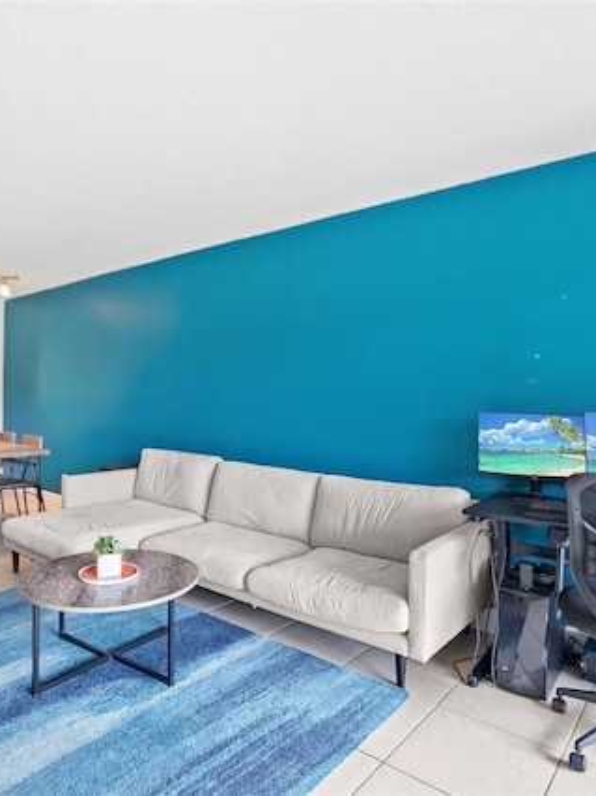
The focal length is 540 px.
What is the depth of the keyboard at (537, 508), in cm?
253.7
